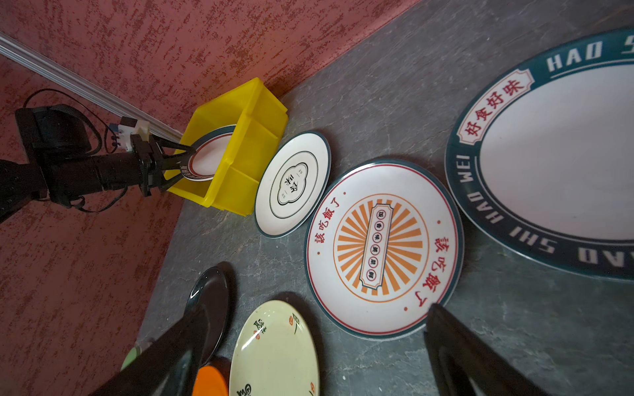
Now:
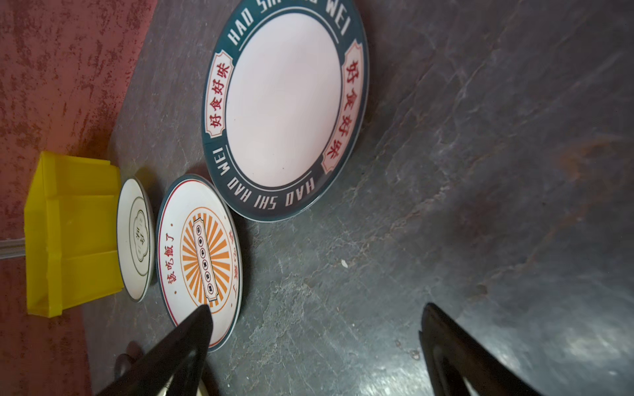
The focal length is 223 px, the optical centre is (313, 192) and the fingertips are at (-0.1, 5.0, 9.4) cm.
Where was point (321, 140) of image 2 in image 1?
out of view
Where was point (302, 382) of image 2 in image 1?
out of view
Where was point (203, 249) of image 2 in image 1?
[380, 234]
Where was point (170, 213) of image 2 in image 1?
[350, 183]
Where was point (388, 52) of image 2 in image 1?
out of view
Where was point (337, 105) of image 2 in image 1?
out of view
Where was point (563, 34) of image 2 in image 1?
out of view
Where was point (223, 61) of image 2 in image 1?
[519, 79]
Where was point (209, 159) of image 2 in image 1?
[449, 160]
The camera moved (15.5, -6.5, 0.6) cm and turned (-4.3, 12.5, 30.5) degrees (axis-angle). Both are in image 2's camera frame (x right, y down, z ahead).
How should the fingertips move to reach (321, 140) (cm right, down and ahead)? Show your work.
In image 1: out of view, so can't triangulate
Estimated depth ≈ 16.3 cm
Right of the camera ≈ 0.6 cm
Down from the camera ≈ -3.6 cm
From the fingertips = (right, down, depth) − fingertips = (0.6, -3.6, 16.3) − (-0.1, 5.0, 9.4) = (0.7, -8.6, 6.9) cm
Between the fingers? no
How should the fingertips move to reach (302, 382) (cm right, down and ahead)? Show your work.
In image 1: out of view, so can't triangulate
Estimated depth ≈ 18.3 cm
Right of the camera ≈ -0.8 cm
Down from the camera ≈ 14.7 cm
From the fingertips = (right, down, depth) − fingertips = (-0.8, 14.7, 18.3) − (-0.1, 5.0, 9.4) = (-0.7, 9.7, 8.9) cm
Between the fingers? no
